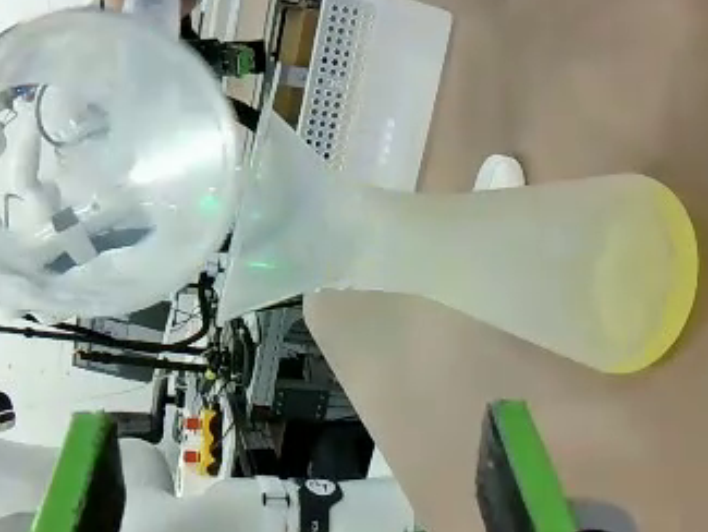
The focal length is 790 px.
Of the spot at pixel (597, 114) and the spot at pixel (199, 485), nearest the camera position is the spot at pixel (597, 114).
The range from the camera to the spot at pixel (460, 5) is 673 mm.
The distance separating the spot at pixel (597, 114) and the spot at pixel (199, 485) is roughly 1832 mm.
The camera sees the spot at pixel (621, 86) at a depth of 444 mm.
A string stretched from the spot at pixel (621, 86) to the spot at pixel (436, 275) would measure 191 mm.
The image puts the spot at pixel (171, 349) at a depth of 2459 mm.
